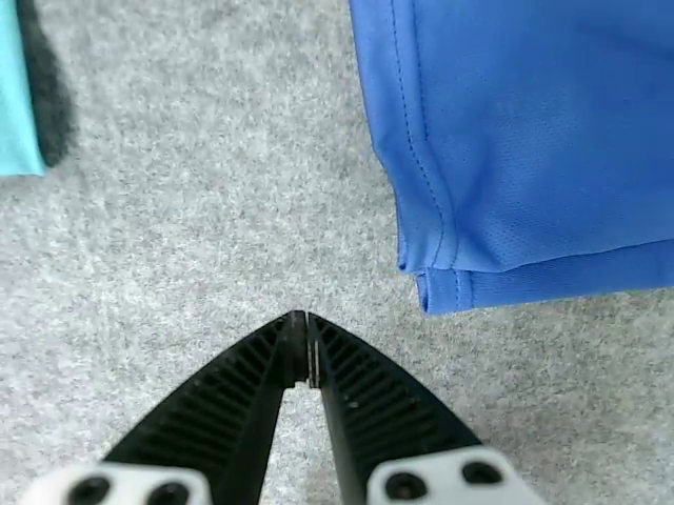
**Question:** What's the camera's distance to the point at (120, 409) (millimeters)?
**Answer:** 210

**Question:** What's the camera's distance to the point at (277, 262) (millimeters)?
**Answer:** 183

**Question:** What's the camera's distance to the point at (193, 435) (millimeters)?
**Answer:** 86

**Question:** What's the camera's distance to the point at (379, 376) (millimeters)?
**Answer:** 102

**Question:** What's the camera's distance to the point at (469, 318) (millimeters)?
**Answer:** 192

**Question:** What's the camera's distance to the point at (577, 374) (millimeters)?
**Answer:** 200

